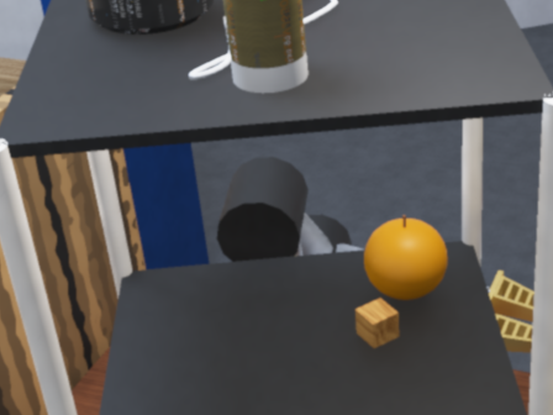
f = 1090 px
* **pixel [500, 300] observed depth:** 109.7 centimeters.
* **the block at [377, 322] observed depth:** 82.3 centimeters.
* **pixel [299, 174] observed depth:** 103.5 centimeters.
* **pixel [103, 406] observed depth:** 80.9 centimeters.
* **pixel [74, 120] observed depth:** 61.1 centimeters.
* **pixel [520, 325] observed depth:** 107.0 centimeters.
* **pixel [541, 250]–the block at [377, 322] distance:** 21.7 centimeters.
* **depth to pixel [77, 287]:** 124.8 centimeters.
